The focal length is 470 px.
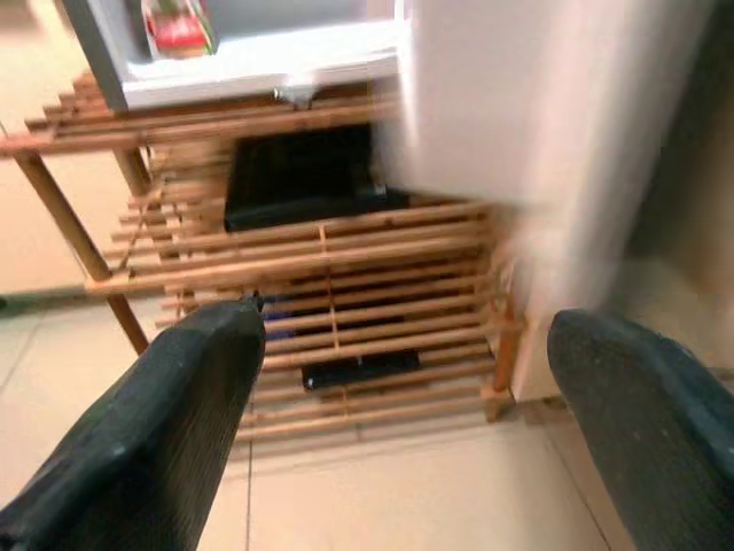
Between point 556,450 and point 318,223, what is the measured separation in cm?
58.6

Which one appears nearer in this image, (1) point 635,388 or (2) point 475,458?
(1) point 635,388

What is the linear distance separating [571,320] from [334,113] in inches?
17.84

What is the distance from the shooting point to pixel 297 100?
49.3 cm

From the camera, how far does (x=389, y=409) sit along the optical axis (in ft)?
2.910

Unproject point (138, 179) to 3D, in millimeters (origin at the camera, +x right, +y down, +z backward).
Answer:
(-365, -149, -722)

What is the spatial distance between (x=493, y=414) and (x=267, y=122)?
2.147 ft

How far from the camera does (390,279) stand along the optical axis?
78.9 cm

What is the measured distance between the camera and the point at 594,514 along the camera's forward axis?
2.464ft

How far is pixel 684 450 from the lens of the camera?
0.204 ft

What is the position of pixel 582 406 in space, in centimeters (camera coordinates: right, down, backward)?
(4.2, 2.6, -9.2)

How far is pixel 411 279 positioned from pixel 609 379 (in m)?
0.727

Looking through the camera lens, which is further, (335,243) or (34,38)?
(34,38)

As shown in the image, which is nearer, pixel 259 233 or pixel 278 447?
pixel 259 233

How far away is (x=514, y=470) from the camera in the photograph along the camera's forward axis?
798 millimetres

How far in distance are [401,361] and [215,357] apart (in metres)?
0.831

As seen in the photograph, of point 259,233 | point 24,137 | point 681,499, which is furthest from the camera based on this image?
point 259,233

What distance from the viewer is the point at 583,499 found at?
30.17 inches

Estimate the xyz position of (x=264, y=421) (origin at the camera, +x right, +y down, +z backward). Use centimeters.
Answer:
(-20.1, 27.4, -86.7)

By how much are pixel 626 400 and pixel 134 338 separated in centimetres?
74.9

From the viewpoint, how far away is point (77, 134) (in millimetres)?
478

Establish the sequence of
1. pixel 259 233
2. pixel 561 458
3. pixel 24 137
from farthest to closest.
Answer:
pixel 561 458 → pixel 259 233 → pixel 24 137

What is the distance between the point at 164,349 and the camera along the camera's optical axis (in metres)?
0.070
